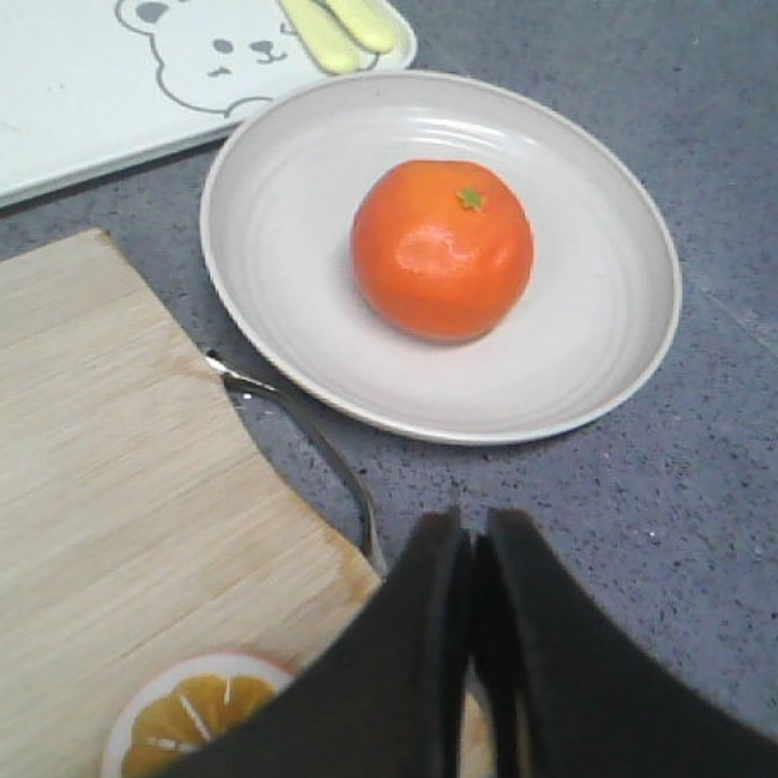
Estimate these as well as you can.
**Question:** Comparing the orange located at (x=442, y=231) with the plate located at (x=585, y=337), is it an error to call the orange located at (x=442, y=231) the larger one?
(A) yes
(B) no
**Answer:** (A)

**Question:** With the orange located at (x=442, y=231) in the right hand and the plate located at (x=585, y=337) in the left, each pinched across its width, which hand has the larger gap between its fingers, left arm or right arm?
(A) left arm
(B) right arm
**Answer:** (A)

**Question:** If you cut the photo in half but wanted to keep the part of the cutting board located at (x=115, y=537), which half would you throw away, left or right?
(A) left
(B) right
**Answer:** (B)

